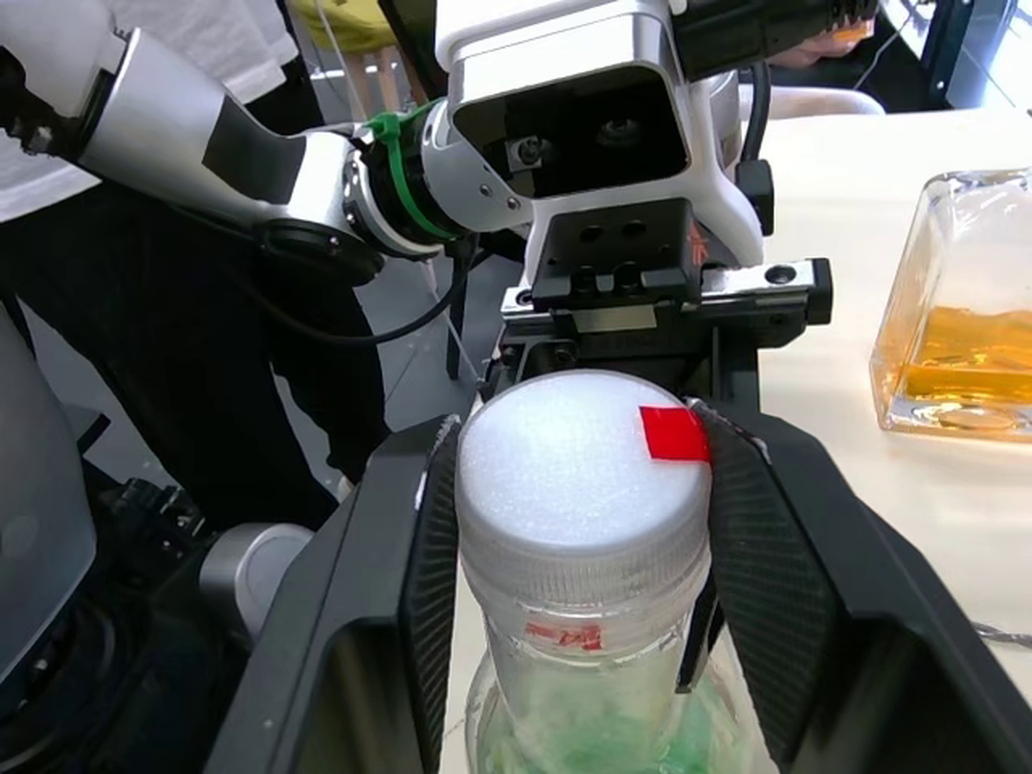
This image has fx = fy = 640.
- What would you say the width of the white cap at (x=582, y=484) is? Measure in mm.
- 35mm wide.
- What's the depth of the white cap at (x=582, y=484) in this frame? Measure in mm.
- Somewhere near 86mm.
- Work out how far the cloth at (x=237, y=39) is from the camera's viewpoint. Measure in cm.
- The camera is 58.8cm from the cloth at (x=237, y=39).
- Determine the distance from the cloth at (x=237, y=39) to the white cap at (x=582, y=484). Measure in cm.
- Close to 65.9cm.
